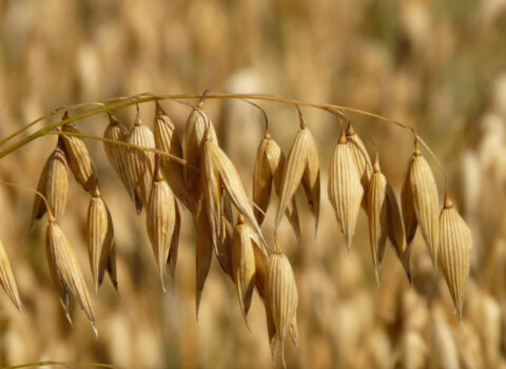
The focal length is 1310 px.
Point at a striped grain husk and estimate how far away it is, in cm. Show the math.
Location: (160, 219)
Opposite edges: (157, 157), (163, 290)
Size in pixels = √((163 - 157)² + (290 - 157)²) = 133 px
True size ≈ 2.4 cm
Depth = focal length · true size / size in pixels = 1310 · 2.4 / 133 = 23.6 cm
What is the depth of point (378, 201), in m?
0.241
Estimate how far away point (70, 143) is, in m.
0.240
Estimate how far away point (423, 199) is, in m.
0.241
